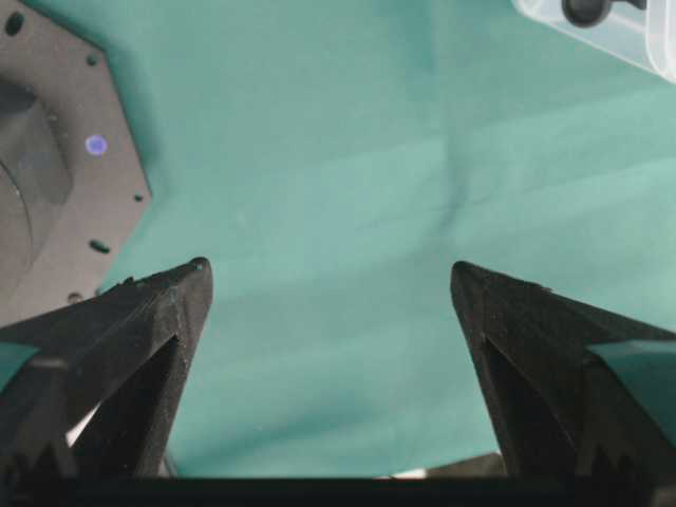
Compute the depth of pixel x=365, y=143 in camera coordinates.
A: 1412 mm
B: 217 mm
C: 757 mm
D: 406 mm
D
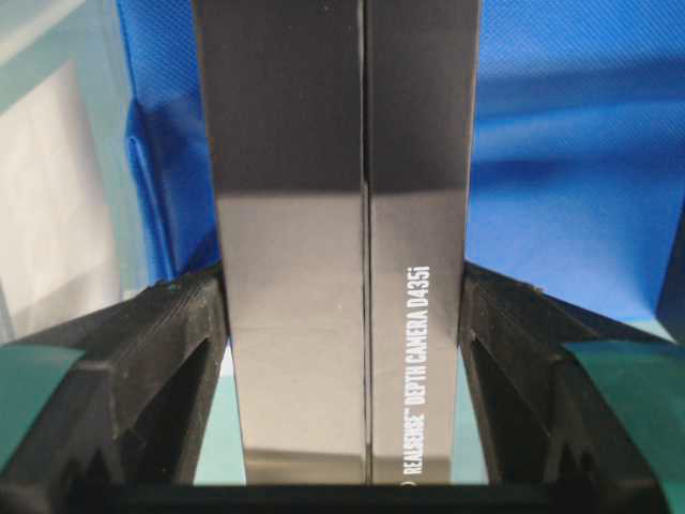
Compute the depth of pixel x=546, y=121 in camera coordinates.
A: 1292 mm
B: 717 mm
C: 398 mm
D: 221 mm
D
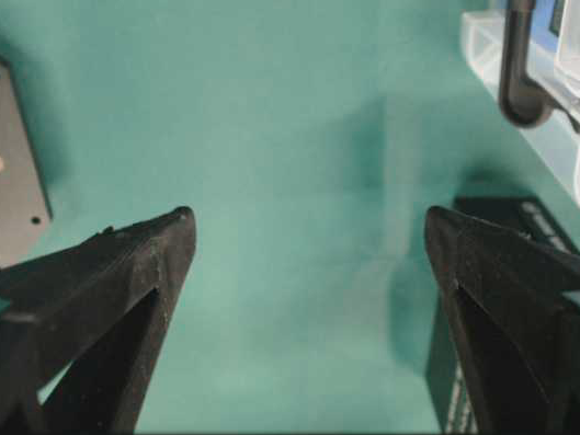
Compute the depth of pixel x=383, y=209 in camera coordinates.
A: 236 mm
B: 140 mm
C: 399 mm
D: 83 mm
C
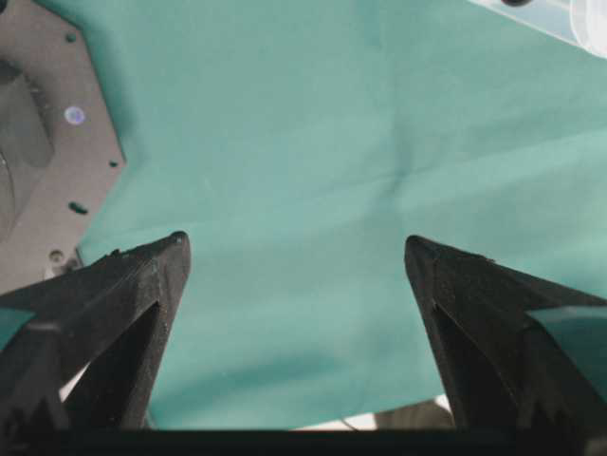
Compute the depth of pixel x=526, y=75 in camera coordinates.
A: 409 mm
B: 655 mm
A
